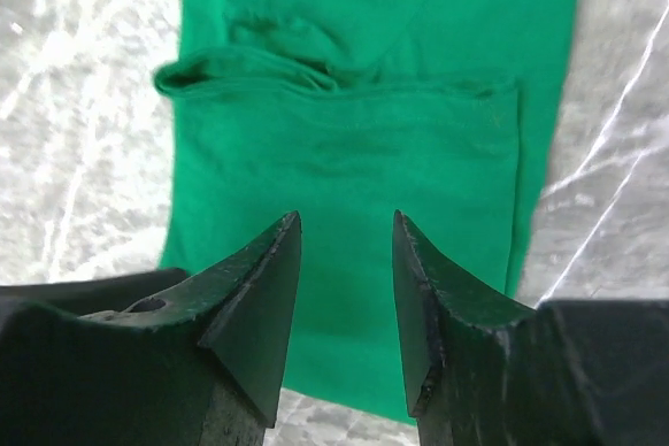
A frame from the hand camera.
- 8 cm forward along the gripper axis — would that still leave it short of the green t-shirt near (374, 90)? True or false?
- true
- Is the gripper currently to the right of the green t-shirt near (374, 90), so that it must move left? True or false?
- false
